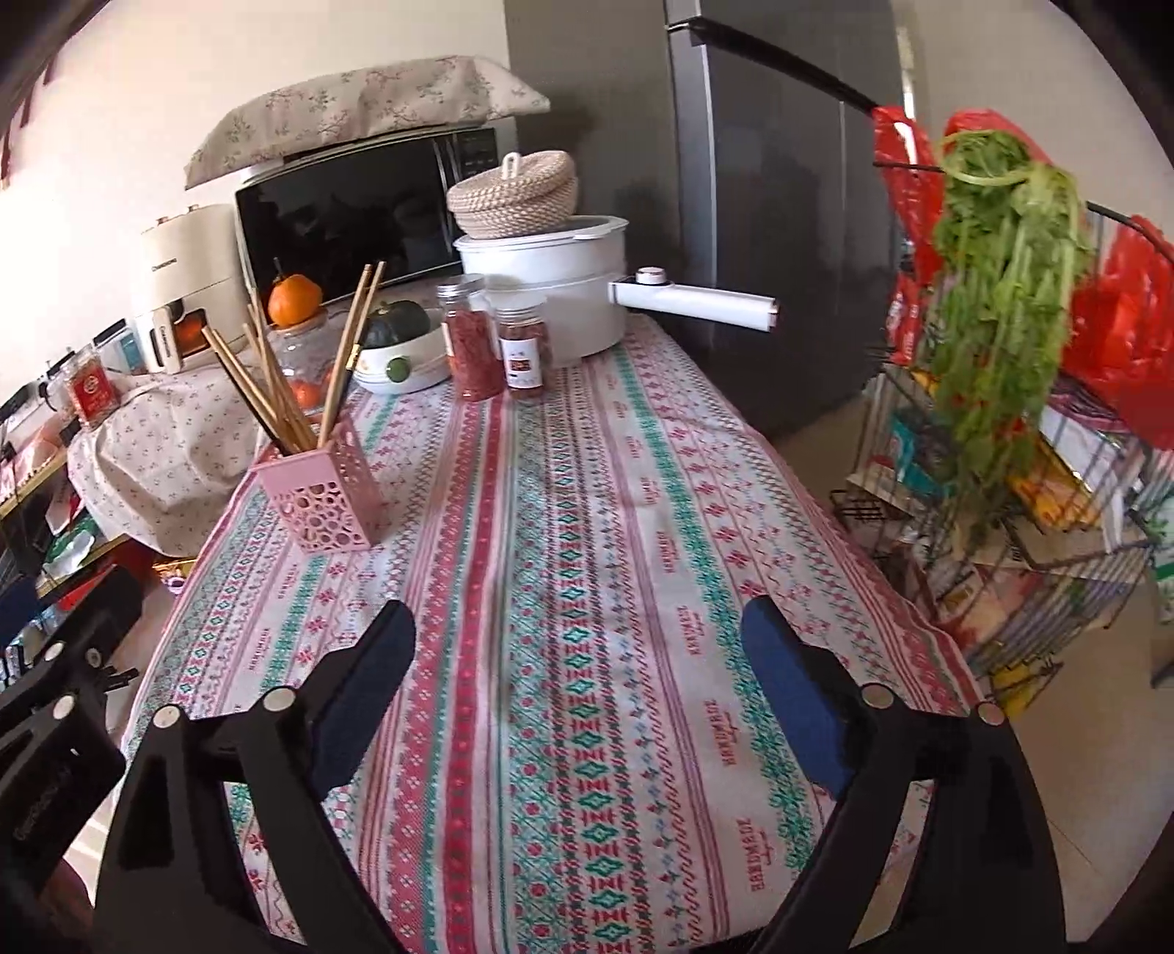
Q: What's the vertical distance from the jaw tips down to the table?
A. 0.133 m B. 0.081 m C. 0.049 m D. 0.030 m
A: A
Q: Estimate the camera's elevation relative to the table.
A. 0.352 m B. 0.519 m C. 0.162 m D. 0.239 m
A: D
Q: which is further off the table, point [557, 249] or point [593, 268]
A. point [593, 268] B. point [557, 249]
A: B
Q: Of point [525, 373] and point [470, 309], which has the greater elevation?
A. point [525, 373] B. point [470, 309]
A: B
